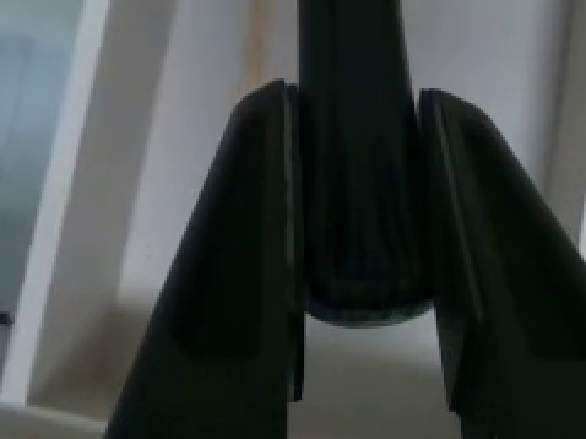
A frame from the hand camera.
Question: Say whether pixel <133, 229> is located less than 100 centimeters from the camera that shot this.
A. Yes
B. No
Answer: A. Yes

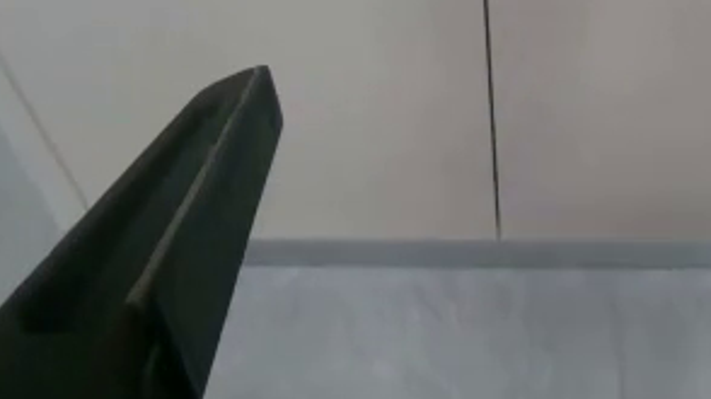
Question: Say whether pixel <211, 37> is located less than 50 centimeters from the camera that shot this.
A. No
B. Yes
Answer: A. No

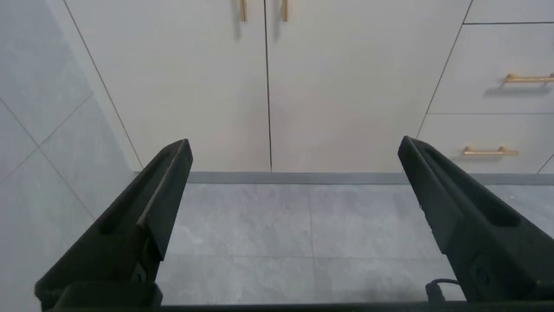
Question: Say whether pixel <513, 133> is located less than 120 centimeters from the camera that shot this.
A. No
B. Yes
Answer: B. Yes

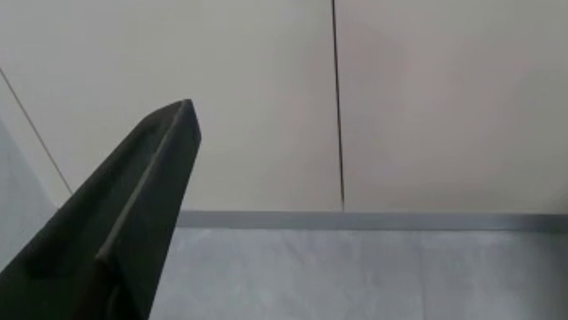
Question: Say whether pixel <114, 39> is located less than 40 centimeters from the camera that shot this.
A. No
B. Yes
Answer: A. No

